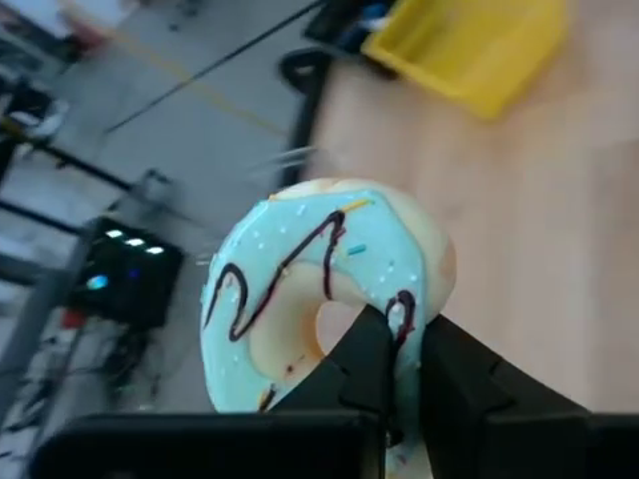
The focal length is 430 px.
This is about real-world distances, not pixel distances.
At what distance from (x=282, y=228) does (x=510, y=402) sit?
0.229ft

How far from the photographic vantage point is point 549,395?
60 millimetres

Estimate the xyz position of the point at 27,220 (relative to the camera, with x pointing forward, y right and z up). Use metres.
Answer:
(2.647, -1.693, 0.111)

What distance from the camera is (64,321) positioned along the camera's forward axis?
2.44 m

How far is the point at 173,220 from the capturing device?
2882 millimetres

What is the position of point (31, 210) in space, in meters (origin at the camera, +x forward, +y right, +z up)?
(2.635, -1.663, 0.165)

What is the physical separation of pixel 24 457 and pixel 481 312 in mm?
3072

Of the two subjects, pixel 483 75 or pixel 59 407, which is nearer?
pixel 483 75

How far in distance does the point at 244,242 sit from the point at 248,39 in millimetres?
3559

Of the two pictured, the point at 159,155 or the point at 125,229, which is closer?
the point at 125,229

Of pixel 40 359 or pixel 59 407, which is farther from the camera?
pixel 59 407

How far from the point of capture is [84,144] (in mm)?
5201

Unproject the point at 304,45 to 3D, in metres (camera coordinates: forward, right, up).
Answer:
(0.548, -0.018, 0.244)

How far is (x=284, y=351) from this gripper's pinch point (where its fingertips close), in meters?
0.03

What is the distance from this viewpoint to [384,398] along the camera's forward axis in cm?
6.3

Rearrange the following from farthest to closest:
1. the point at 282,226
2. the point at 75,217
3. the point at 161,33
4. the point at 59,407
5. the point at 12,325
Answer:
the point at 161,33
the point at 75,217
the point at 59,407
the point at 12,325
the point at 282,226

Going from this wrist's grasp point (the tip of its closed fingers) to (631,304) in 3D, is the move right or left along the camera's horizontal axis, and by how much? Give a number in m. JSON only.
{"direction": "right", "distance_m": 0.157}

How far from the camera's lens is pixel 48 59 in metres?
5.38

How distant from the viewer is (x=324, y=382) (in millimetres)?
67

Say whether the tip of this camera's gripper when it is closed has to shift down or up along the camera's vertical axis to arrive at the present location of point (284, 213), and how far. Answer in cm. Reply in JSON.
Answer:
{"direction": "up", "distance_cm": 2.7}

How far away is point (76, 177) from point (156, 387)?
1.81 m

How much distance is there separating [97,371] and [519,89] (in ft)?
9.13

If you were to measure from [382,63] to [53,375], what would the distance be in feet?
9.14

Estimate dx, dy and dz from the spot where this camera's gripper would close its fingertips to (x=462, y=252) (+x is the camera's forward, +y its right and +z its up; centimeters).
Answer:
(21.0, 8.9, 1.1)

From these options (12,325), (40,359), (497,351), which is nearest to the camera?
(497,351)

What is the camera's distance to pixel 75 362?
265.4cm

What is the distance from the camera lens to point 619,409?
213 millimetres
